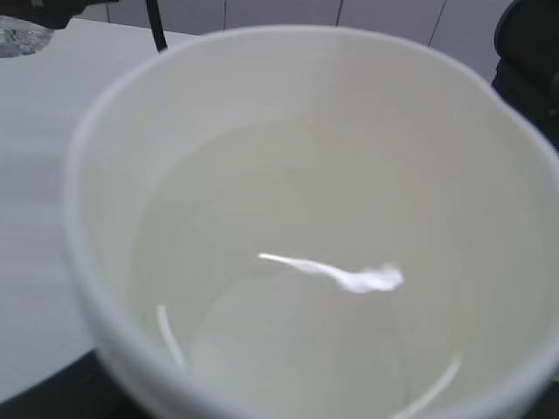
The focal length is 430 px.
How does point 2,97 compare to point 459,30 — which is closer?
point 2,97

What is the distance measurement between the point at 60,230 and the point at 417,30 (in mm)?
1229

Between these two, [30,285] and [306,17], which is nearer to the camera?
[30,285]

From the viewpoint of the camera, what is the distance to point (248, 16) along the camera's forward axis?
1.228m

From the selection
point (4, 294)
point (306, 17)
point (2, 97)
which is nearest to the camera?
point (4, 294)

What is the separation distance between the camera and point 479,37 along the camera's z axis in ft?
4.325

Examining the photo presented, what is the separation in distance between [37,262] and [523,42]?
1.195 feet

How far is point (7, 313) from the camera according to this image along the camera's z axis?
0.908 ft

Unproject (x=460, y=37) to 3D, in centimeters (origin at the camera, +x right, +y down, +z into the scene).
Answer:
(55.4, -48.4, 132.5)

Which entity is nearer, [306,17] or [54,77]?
[54,77]

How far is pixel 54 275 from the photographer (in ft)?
1.003

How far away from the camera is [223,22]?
1250mm

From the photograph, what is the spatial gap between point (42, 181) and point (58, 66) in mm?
204

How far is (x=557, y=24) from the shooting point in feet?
0.857

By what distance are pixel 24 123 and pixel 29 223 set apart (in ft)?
0.453

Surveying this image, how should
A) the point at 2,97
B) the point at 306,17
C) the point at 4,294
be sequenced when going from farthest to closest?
the point at 306,17
the point at 2,97
the point at 4,294

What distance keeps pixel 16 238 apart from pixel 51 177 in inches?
2.79

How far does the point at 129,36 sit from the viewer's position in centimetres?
59.0

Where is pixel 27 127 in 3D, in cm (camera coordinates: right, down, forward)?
(-24.3, -6.5, 41.8)

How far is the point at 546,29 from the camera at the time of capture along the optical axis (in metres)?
0.267

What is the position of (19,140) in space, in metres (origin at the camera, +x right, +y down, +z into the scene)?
(-0.242, -0.052, 0.404)

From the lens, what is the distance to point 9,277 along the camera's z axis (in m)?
0.298

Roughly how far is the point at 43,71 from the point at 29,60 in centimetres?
3.0
